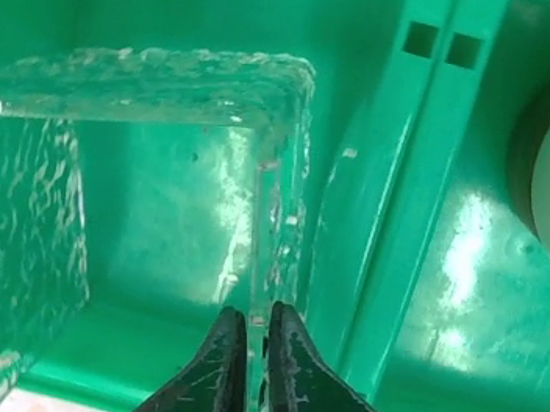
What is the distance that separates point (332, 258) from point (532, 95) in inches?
3.97

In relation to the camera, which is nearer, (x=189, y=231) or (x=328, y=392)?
(x=328, y=392)

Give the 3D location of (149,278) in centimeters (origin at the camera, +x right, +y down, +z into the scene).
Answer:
(-4.6, 2.7, 24.7)

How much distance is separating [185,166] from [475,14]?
0.119 metres

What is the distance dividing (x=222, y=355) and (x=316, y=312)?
60mm

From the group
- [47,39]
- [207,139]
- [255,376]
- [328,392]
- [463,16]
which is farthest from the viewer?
[207,139]

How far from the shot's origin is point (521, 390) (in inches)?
9.66

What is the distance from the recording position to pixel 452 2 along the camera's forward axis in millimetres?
146

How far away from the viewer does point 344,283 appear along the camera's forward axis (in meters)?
0.163

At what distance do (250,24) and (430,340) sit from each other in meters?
0.128

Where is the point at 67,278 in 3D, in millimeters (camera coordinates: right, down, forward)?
(-69, 24, 227)

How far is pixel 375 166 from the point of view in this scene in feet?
0.513

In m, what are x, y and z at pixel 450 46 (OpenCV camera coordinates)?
(0.038, -0.035, 0.148)

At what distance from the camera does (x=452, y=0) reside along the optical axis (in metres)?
0.145

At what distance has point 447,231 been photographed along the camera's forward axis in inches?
9.18

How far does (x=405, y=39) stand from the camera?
149 millimetres

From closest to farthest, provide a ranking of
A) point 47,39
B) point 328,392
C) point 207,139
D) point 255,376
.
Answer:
point 328,392 → point 255,376 → point 47,39 → point 207,139

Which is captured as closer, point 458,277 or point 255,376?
point 255,376

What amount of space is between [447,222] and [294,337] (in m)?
0.128

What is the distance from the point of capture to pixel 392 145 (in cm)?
15.4

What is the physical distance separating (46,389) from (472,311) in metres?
0.147

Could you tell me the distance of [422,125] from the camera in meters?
0.153

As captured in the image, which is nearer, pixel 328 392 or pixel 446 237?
pixel 328 392
